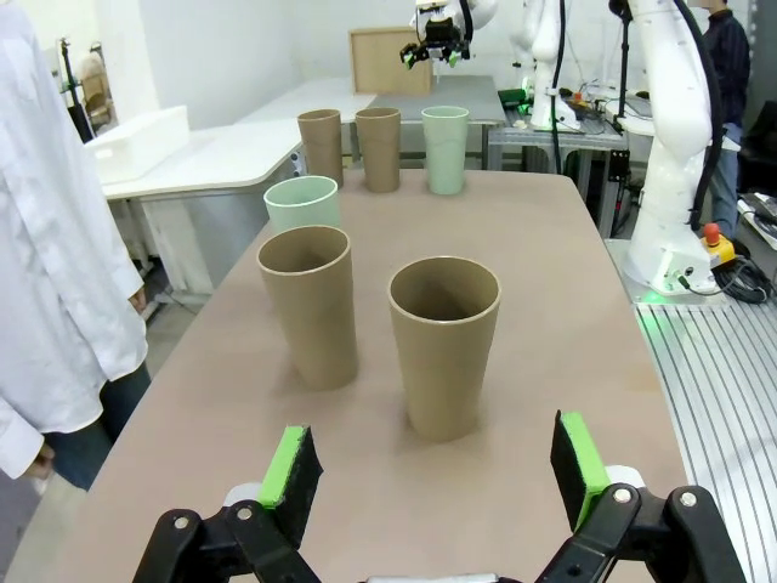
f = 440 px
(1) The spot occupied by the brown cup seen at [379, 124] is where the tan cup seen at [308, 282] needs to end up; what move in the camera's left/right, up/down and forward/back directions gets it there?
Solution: 51 mm to the right, then 311 mm up, then 408 mm forward
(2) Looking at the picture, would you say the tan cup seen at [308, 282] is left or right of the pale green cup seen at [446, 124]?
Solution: left
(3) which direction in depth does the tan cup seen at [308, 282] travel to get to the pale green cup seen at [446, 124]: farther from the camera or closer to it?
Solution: farther
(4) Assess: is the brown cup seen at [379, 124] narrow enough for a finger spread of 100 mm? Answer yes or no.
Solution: yes
